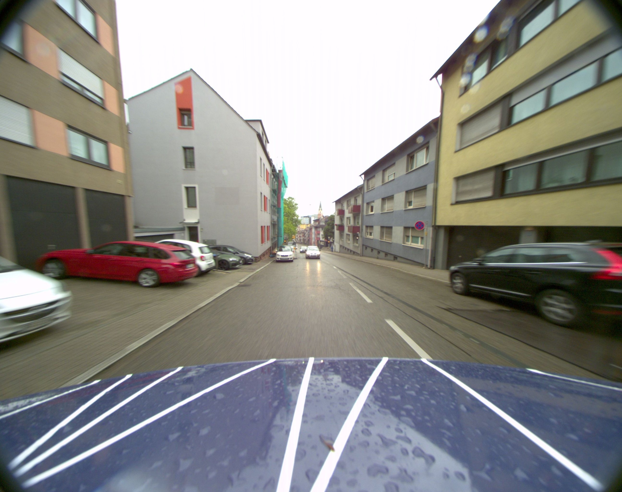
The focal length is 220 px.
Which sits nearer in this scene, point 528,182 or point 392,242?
point 528,182

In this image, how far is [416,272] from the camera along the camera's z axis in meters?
13.3

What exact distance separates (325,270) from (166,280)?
8.59 metres

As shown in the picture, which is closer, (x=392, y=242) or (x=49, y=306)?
(x=49, y=306)

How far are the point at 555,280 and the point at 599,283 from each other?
2.09 feet

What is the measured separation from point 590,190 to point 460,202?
542 cm

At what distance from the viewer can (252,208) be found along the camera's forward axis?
18.6m

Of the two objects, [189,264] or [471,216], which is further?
[471,216]

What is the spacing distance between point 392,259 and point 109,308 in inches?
745

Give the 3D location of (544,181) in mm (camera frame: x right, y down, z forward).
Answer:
(8355, -2424, 7859)

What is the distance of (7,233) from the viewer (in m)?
6.58

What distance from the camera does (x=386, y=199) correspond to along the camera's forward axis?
21.3 meters

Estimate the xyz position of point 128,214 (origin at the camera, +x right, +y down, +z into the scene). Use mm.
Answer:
(-9528, -1774, 11358)

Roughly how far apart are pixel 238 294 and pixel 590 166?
11626 millimetres

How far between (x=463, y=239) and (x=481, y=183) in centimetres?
296

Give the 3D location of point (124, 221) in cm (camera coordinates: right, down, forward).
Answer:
(-957, -139, 1113)

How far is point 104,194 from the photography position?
32.7 feet

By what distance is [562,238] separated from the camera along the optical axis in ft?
23.8

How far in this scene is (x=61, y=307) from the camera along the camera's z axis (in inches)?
151

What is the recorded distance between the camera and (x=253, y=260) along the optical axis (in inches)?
687

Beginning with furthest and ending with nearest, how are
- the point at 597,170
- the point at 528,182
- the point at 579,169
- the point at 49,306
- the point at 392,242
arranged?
the point at 392,242 → the point at 528,182 → the point at 579,169 → the point at 597,170 → the point at 49,306

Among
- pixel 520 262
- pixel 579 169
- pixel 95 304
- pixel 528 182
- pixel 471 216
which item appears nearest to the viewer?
pixel 520 262

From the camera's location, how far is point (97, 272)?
23.0ft
